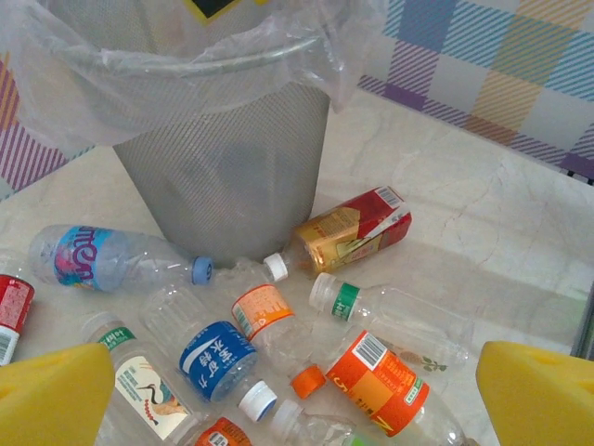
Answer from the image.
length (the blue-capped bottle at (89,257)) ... 8 inches
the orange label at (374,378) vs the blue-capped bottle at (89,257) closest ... the orange label
